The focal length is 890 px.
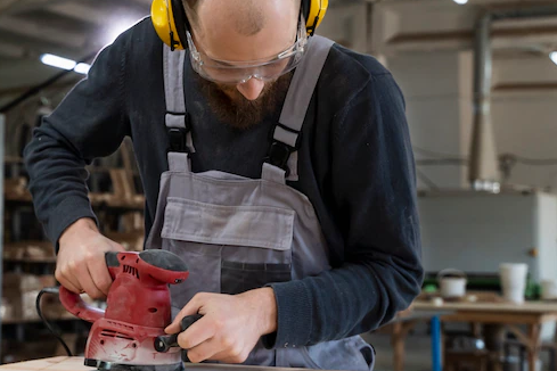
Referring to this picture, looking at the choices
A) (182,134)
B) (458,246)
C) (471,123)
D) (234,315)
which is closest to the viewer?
(234,315)

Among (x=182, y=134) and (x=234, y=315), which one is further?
(x=182, y=134)

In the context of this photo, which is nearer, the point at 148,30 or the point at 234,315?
the point at 234,315

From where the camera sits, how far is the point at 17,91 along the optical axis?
1255 centimetres

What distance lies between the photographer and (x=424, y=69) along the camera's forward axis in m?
11.1

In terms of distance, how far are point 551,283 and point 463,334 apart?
99cm

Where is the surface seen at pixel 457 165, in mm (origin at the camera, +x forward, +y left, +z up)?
(10913, -2163, 244)

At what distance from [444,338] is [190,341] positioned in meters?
5.89

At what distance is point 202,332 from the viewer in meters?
1.45

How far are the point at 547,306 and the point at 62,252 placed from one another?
4915 mm

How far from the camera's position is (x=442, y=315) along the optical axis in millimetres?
5840

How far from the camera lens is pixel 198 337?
1446mm

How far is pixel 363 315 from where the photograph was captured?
1653 millimetres

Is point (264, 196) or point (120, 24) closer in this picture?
point (264, 196)

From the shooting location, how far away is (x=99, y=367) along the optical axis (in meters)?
1.59

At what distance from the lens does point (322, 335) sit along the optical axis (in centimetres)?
161

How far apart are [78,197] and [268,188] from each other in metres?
0.41

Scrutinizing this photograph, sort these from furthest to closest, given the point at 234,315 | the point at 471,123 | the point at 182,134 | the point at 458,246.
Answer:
the point at 471,123, the point at 458,246, the point at 182,134, the point at 234,315

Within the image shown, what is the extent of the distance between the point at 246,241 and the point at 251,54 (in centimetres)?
39

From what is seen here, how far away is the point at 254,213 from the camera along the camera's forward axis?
1704mm

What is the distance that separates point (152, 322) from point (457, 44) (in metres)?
9.13

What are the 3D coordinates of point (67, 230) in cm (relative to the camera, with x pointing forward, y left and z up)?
(173, 41, -9)

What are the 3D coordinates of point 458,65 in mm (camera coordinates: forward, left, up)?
(10807, -2163, 1448)
